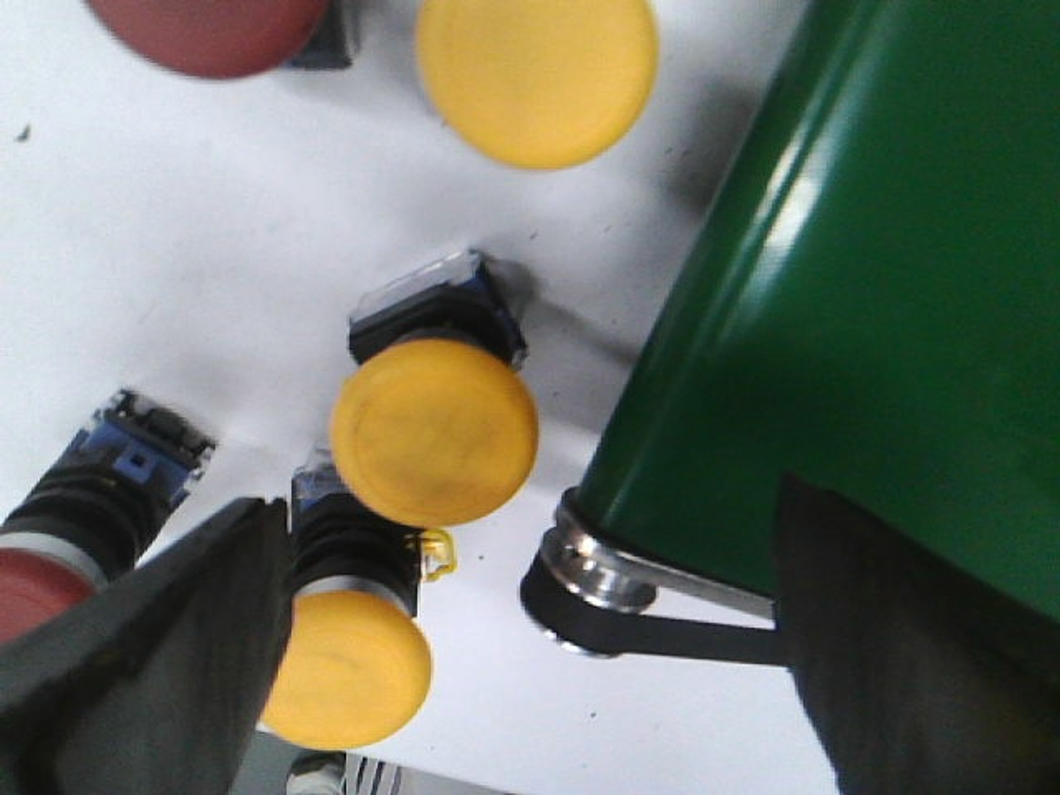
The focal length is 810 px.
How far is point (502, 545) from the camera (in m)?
0.24
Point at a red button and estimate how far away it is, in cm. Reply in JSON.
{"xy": [196, 37], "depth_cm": 12.3}
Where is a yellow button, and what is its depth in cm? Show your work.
Position in the image: (542, 81)
Endpoints: (424, 84), (651, 84)
Span in pixels = 651 - 424 = 227 px
Physical span ≈ 3.6 cm
Distance = focal length * physical span / span in pixels = 810 * 3.6 / 227 = 12.8 cm
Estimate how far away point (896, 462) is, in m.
0.17
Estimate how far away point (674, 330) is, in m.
0.16
